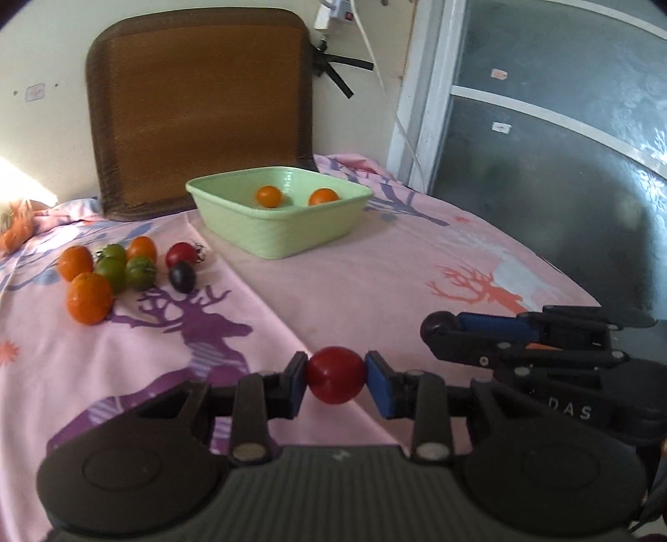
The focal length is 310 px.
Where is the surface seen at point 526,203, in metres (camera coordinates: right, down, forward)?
(0.368, -0.164, 0.521)

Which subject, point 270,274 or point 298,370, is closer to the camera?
point 298,370

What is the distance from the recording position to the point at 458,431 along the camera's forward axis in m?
0.150

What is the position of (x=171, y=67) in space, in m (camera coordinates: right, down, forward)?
(-0.247, -0.319, 0.318)

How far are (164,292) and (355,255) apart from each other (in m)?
0.184

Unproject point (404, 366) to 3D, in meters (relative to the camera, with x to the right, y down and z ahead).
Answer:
(0.042, 0.053, 0.196)

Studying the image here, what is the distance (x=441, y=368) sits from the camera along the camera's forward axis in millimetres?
199

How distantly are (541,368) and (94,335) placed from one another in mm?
260

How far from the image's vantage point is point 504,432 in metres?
0.060

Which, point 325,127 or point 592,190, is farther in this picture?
point 325,127

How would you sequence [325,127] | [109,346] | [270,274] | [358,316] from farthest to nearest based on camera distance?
1. [325,127]
2. [270,274]
3. [358,316]
4. [109,346]

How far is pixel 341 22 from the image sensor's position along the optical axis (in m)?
0.404

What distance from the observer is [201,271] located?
24.8 cm

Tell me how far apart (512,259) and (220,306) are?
1.211 feet

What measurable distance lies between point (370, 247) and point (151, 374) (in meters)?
0.250

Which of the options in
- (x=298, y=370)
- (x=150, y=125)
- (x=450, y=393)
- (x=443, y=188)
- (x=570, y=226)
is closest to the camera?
(x=450, y=393)

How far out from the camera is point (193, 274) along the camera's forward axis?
220 millimetres

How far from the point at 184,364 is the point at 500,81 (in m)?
0.678

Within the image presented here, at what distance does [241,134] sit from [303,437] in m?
0.470

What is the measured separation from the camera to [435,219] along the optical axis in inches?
17.97

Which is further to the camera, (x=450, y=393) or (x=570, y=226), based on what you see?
(x=570, y=226)

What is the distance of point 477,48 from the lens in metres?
0.461

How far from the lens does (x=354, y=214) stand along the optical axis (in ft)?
1.074
